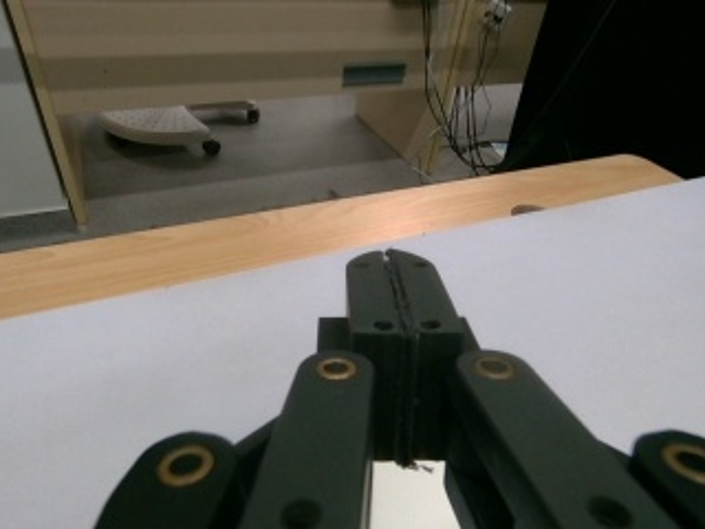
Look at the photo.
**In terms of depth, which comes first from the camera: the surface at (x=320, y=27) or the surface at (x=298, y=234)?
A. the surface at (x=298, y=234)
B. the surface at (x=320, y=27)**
A. the surface at (x=298, y=234)

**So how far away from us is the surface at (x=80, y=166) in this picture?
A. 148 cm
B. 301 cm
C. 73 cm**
A. 148 cm

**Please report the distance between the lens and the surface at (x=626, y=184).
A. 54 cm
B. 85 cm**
A. 54 cm

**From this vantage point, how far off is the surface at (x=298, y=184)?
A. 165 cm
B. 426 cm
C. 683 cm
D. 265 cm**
A. 165 cm

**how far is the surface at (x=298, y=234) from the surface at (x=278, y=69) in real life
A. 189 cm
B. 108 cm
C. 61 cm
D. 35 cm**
B. 108 cm

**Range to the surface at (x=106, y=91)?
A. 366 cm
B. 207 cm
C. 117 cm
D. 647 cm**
C. 117 cm

